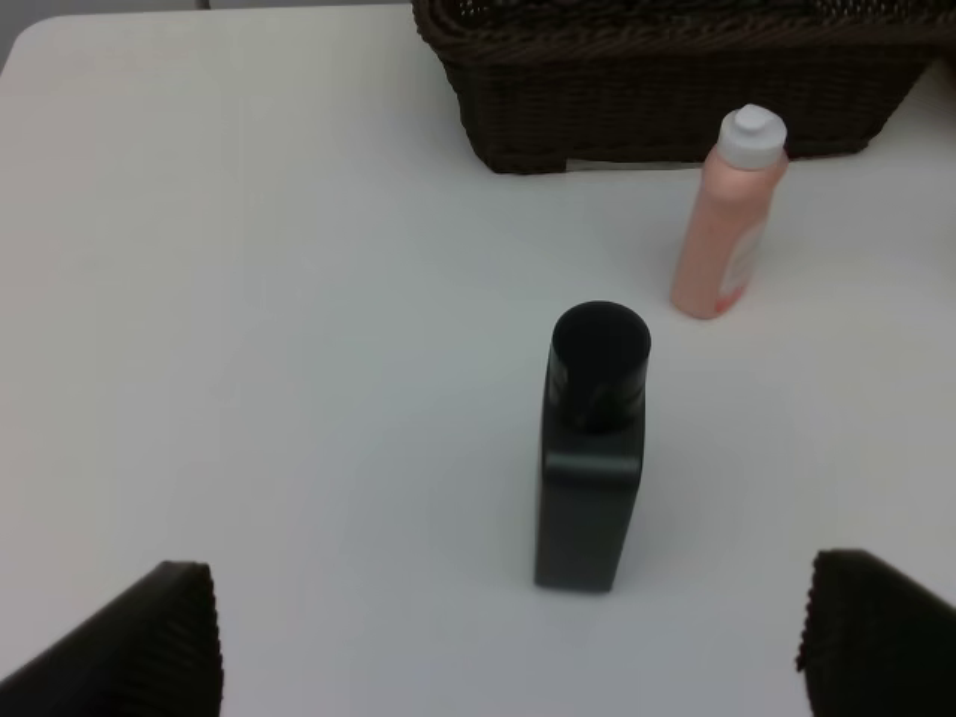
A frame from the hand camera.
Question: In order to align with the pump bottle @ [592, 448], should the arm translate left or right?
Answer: right

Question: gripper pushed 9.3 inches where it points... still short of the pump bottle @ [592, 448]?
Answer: No

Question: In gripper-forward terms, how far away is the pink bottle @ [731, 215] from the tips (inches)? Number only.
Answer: 11.5

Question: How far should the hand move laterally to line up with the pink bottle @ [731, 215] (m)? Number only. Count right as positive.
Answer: 0.107

